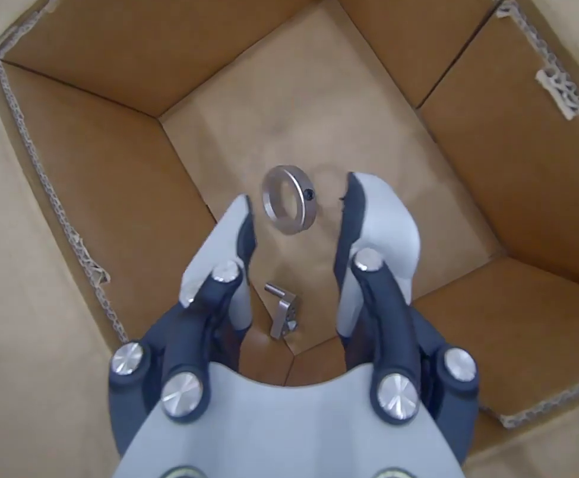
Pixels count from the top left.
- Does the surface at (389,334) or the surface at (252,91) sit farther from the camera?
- the surface at (252,91)
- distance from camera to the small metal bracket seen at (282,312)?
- about 274 mm
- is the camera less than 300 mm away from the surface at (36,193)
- yes
